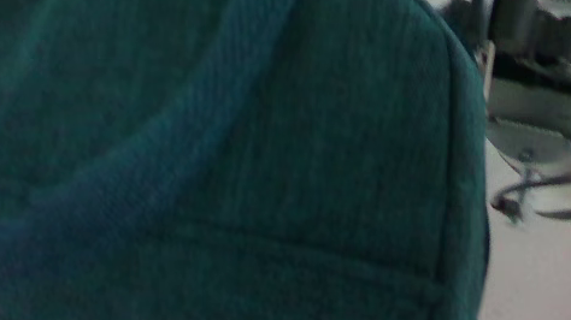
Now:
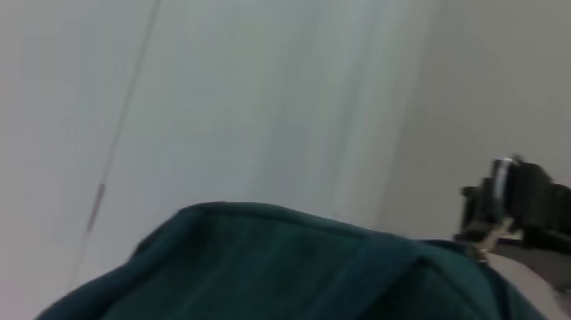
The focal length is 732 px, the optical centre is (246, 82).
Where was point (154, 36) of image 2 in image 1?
out of view
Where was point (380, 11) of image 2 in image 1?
out of view
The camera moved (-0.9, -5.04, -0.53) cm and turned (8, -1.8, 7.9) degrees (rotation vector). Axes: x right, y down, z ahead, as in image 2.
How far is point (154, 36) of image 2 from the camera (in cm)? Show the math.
Same point in image 1: out of view, so can't triangulate
Depth ≈ 66.7 cm
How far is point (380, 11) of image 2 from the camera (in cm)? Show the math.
Same point in image 1: out of view, so can't triangulate
Depth ≈ 129.4 cm
